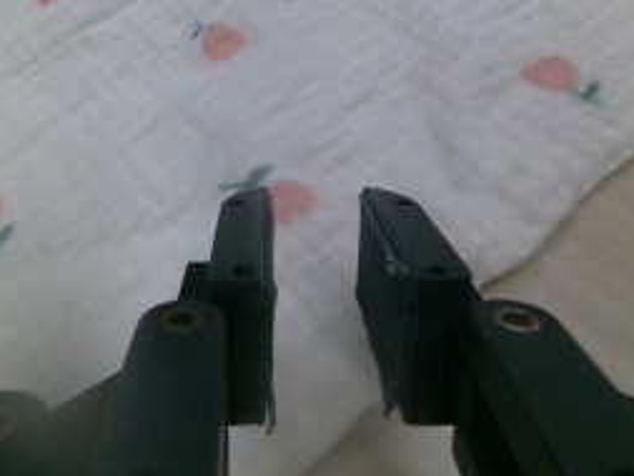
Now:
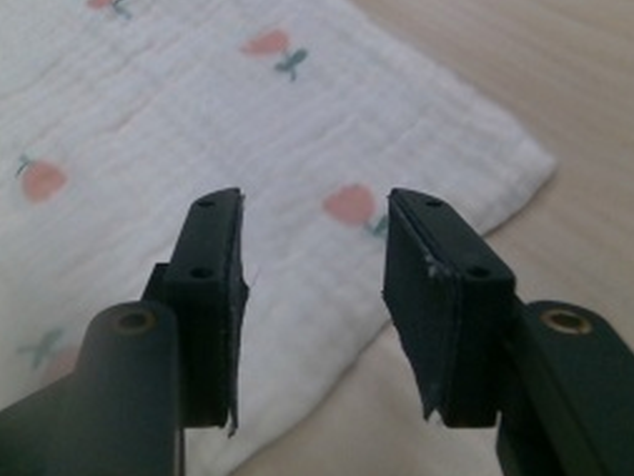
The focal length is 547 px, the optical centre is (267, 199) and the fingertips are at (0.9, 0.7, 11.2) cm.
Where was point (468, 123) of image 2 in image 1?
out of view
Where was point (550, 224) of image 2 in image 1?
out of view
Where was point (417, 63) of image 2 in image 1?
out of view
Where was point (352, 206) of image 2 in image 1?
[552, 75]
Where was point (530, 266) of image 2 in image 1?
out of view
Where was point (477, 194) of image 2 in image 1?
out of view
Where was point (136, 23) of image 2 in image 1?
out of view
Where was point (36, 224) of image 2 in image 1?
[220, 79]
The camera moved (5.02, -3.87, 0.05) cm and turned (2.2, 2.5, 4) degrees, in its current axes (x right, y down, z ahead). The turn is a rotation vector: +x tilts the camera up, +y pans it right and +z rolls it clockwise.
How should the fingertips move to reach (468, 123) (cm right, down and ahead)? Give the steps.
Same point in image 1: out of view, so can't triangulate
Depth ≈ 17.5 cm
Right of the camera = (x − centre x) × depth / focal length = (468 − 267) × 17.5 / 547 = 6.4 cm
Down from the camera = (y − centre y) × depth / focal length = (123 − 199) × 17.5 / 547 = -2.4 cm
Offset = (right, down, depth) − fingertips = (6.4, -2.4, 17.5) − (0.9, 0.7, 11.2) = (5.5, -3.1, 6.3) cm
Is that point where the fingertips would close? no
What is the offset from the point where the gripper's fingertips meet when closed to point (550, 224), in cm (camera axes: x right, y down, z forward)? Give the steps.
Same point in image 1: out of view, so can't triangulate
Depth ≈ 15.3 cm
Right of the camera = (x − centre x) × depth / focal length = (550 − 267) × 15.3 / 547 = 7.9 cm
Down from the camera = (y − centre y) × depth / focal length = (224 − 199) × 15.3 / 547 = 0.7 cm
Offset = (right, down, depth) − fingertips = (7.9, 0.7, 15.3) − (0.9, 0.7, 11.2) = (7.0, 0.0, 4.1) cm
Is that point where the fingertips would close? no
